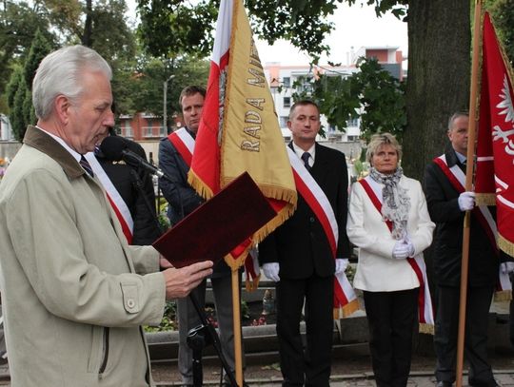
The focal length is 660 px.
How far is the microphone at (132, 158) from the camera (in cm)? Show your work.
Edge pixels: (98, 152), (164, 174)
Physical span across the view ≈ 35.0 cm
Span in the image = √((164 − 98)² + (174 − 152)²) = 70 px
Depth = focal length × physical span ÷ span in the image = 660 × 35.0 ÷ 70 = 330.0 cm
